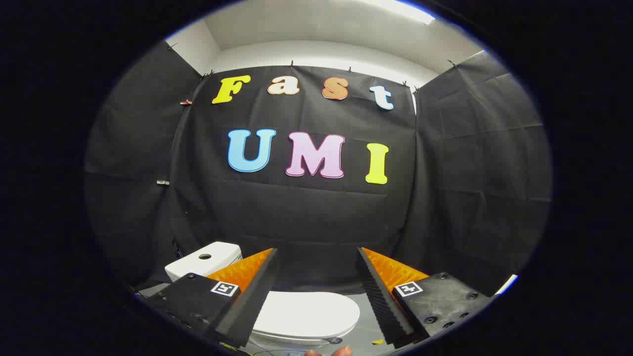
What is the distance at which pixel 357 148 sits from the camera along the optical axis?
1004 mm

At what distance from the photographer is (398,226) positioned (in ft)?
3.399

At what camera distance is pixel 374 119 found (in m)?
1.034

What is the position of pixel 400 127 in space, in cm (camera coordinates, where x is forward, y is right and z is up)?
(104.5, 59.9, 49.1)

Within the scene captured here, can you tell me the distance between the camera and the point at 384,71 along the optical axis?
106.4 cm

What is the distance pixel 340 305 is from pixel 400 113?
4.793 ft

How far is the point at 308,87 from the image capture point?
1000 mm

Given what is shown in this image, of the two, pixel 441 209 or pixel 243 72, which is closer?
pixel 441 209

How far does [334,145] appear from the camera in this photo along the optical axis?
3.247 ft

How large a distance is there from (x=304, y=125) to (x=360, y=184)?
56.1cm

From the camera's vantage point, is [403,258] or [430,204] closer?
[430,204]

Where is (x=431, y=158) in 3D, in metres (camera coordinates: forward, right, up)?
(0.905, 0.749, 0.201)

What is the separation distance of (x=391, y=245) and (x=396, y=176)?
1.914ft

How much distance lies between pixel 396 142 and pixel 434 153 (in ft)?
0.971

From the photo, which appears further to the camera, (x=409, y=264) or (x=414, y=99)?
(x=414, y=99)

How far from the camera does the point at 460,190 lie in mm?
667

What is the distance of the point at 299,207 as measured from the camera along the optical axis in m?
0.941
